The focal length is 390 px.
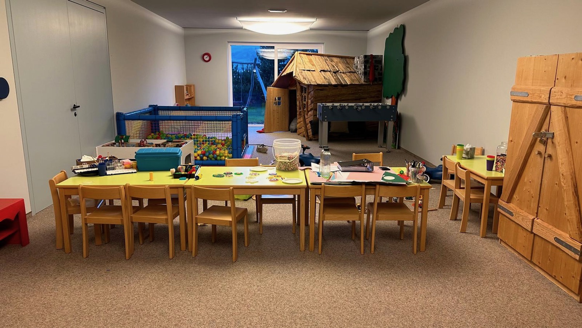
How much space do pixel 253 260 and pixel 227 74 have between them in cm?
893

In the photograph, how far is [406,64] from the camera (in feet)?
26.8

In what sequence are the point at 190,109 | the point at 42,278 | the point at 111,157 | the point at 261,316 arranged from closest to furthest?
the point at 261,316 → the point at 42,278 → the point at 111,157 → the point at 190,109

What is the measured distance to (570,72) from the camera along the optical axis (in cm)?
282

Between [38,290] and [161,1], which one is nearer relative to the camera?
[38,290]

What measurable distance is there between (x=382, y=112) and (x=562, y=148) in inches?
209

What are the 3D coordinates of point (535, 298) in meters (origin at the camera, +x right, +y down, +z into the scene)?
(1.76, 0.97, 2.80)

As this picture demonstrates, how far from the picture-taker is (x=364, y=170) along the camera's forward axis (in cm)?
376

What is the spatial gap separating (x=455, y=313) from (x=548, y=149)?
1505 mm

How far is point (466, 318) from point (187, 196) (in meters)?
2.34

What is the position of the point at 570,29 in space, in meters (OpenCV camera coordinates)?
(2.71, -1.30, 3.77)

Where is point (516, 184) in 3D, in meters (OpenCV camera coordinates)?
(2.00, 0.18, 3.46)

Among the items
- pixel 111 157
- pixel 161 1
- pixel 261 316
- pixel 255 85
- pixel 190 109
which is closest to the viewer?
pixel 261 316

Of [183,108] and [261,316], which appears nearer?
[261,316]

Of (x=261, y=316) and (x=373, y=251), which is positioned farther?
(x=373, y=251)

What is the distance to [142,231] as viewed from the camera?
147 inches

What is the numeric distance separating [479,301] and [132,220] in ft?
9.21

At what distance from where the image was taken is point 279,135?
10.5 m

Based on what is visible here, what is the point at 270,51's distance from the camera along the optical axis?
12.4 m

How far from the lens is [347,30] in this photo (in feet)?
37.1

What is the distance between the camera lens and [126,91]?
678cm

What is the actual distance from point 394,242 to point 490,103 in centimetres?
259

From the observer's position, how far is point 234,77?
42.9 ft
